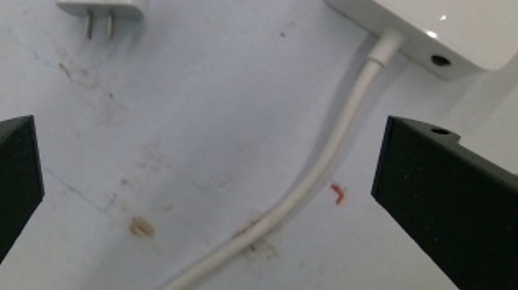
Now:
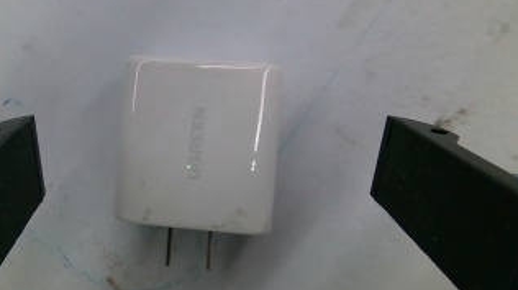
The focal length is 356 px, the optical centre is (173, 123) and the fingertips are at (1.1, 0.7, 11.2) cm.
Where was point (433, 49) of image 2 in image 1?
out of view
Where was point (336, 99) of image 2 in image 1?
out of view
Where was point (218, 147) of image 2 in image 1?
out of view
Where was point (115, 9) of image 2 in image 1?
out of view
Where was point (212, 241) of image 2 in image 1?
[115, 22]
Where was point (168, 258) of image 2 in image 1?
[89, 33]
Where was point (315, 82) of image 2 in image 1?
out of view
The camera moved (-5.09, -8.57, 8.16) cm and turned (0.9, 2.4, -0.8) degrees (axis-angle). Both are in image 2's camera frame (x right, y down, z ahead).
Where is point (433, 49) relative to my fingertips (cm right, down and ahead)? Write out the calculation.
Same point in image 1: out of view, so can't triangulate
Estimated depth ≈ 11.8 cm
Right of the camera = (x − centre x) × depth ÷ focal length = (433 − 173) × 11.8 ÷ 356 = 8.6 cm
Down from the camera = (y − centre y) × depth ÷ focal length = (49 − 123) × 11.8 ÷ 356 = -2.5 cm
Offset = (right, down, depth) − fingertips = (8.6, -2.5, 11.8) − (1.1, 0.7, 11.2) = (7.5, -3.2, 0.6) cm
Would the fingertips close on that exact spot? no
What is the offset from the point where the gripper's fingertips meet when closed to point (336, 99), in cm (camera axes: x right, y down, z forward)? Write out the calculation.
Same point in image 1: out of view, so can't triangulate
Estimated depth ≈ 11.9 cm
Right of the camera = (x − centre x) × depth ÷ focal length = (336 − 173) × 11.9 ÷ 356 = 5.4 cm
Down from the camera = (y − centre y) × depth ÷ focal length = (99 − 123) × 11.9 ÷ 356 = -0.8 cm
Offset = (right, down, depth) − fingertips = (5.4, -0.8, 11.9) − (1.1, 0.7, 11.2) = (4.3, -1.5, 0.7) cm
Would the fingertips close on that exact spot? maybe
